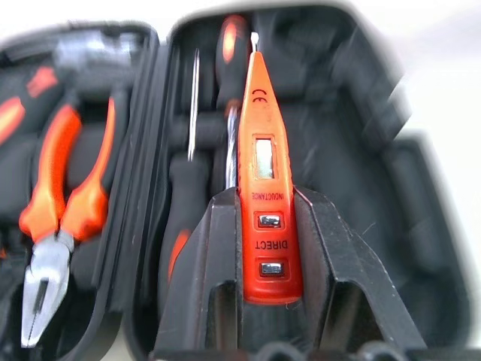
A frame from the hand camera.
To grasp the orange tester screwdriver at x=264, y=188, what opening width is needed?

1.6 centimeters

Work out how far the orange tester screwdriver at x=264, y=188 is from the camera's viewpoint.
Options: 14.7 centimeters | 24.2 centimeters | 8.9 centimeters

8.9 centimeters

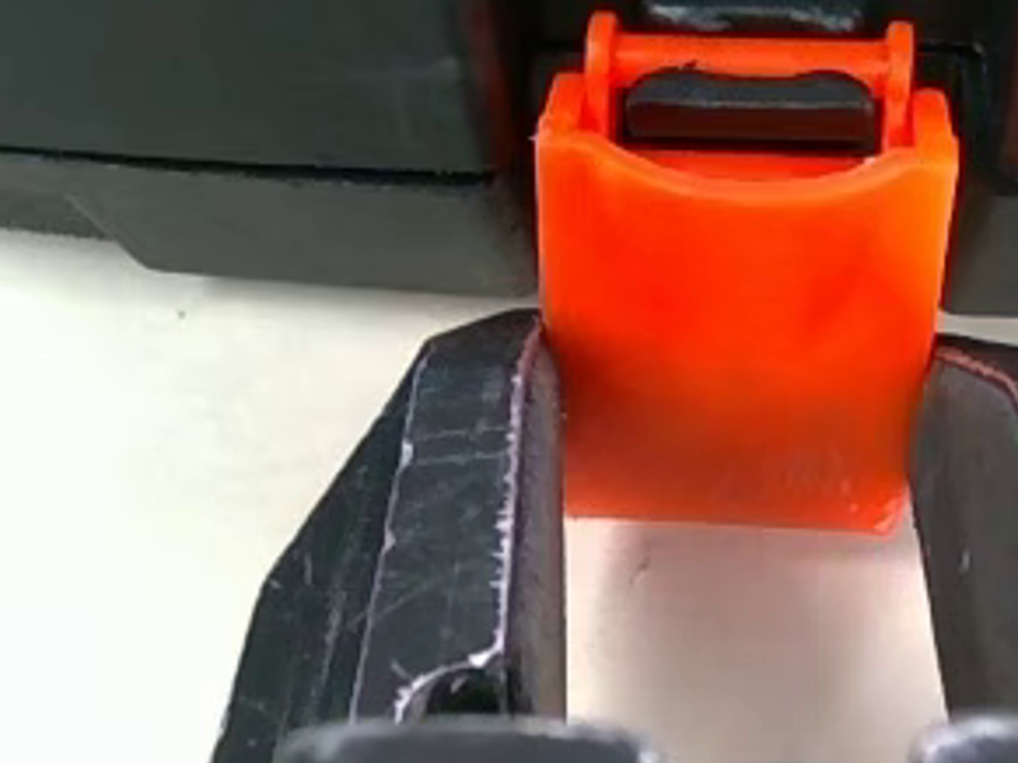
To grasp the orange latch at x=739, y=313, what opening width is needed?
Options: 5.4 centimeters | 2.7 centimeters

2.7 centimeters

Work out how far the orange latch at x=739, y=313 is from the camera's viewpoint.
Options: 3.0 centimeters | 16.0 centimeters | 9.2 centimeters | 5.3 centimeters

9.2 centimeters

